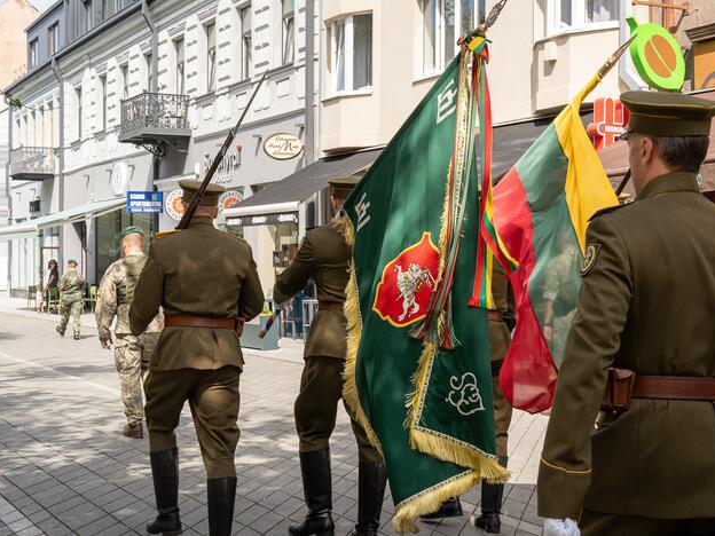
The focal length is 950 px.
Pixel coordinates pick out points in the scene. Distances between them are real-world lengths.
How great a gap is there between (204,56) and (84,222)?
13.5 m

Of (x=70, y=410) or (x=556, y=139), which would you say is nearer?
(x=556, y=139)

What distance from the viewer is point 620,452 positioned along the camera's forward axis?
106 inches

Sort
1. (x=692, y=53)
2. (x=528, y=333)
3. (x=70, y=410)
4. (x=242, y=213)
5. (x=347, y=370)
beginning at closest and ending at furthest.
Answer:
1. (x=528, y=333)
2. (x=347, y=370)
3. (x=70, y=410)
4. (x=692, y=53)
5. (x=242, y=213)

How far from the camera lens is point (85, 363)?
15.5 meters

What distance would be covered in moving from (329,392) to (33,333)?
1826 centimetres

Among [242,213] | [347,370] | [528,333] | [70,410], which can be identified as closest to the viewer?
[528,333]

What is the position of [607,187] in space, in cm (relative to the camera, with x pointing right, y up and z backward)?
(120, 39, -450)

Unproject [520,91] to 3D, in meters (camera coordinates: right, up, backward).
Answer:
(2.73, 2.96, -15.76)

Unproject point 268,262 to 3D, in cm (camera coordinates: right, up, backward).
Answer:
(-213, 12, -2300)

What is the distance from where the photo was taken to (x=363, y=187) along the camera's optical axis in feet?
16.2

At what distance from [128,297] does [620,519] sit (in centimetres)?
696

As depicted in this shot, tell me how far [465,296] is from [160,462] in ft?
7.40

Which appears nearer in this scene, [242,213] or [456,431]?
[456,431]

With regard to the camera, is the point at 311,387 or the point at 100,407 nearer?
the point at 311,387

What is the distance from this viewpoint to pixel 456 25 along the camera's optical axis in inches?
691

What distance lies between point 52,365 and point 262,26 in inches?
425

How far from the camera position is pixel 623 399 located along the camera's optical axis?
2.66m

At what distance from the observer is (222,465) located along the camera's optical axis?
523cm

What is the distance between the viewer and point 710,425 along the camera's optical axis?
8.75 ft

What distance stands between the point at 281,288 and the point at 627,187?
5.90m

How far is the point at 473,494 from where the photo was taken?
21.6 ft

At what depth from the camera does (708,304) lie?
8.82ft
